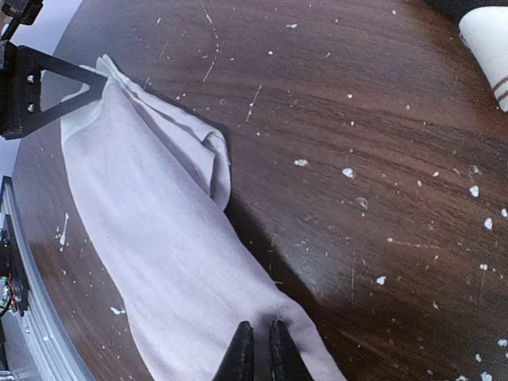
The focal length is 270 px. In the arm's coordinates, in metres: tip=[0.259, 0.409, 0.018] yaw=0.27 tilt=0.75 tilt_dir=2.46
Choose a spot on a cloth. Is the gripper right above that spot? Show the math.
Cloth: pixel (147, 167)
Spot straight below the gripper: (262, 333)
Offset right in the picture ≈ -0.065 m
Offset up in the picture ≈ 0.073 m
Picture right, in the arm's axes = (cos(yaw), sin(yaw)) = (cos(0.27), sin(0.27)) = (0.964, 0.267)
Picture up, in the arm's axes = (-sin(yaw), cos(yaw)) = (-0.267, 0.964)
Move = offset right × picture right + offset up × picture up = -0.065 × (0.964, 0.267) + 0.073 × (-0.267, 0.964) = (-0.082, 0.053) m
Target = tip + move = (0.259, 0.409) + (-0.082, 0.053) = (0.177, 0.462) m
Length of the move = √((-0.082)² + 0.053²) = 0.098 m
Lined up (within 0.02 m)? 0.098 ≥ 0.02, so no
